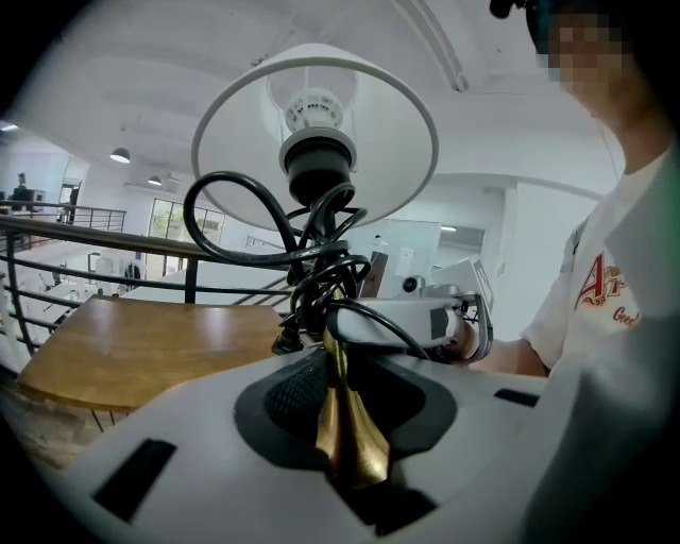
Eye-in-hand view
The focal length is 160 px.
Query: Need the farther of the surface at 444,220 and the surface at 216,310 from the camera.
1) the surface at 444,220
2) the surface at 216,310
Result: 1
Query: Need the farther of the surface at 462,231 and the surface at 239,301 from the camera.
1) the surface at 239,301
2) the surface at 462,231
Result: 2
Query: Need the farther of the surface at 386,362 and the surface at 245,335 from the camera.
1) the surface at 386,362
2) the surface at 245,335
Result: 2
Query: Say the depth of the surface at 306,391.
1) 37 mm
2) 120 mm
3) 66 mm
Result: 3
